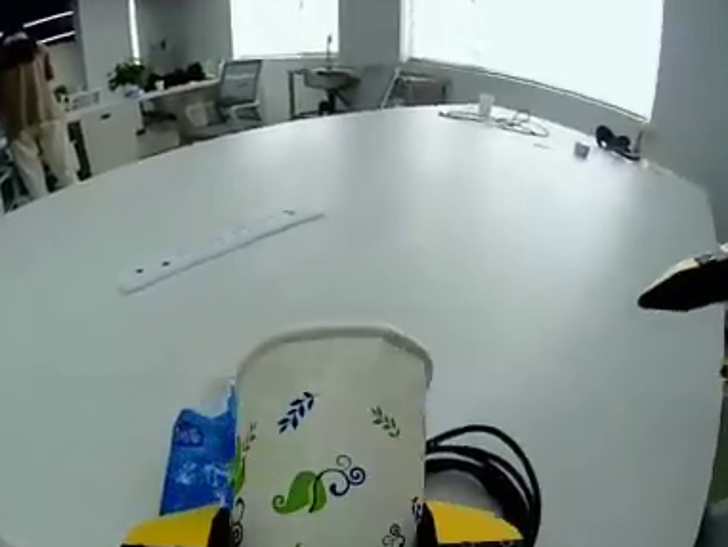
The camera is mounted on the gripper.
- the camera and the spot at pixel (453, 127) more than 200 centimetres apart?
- No.
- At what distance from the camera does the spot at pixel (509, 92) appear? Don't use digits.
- Two hundred twenty-four centimetres.
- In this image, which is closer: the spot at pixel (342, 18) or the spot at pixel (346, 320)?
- The spot at pixel (346, 320).
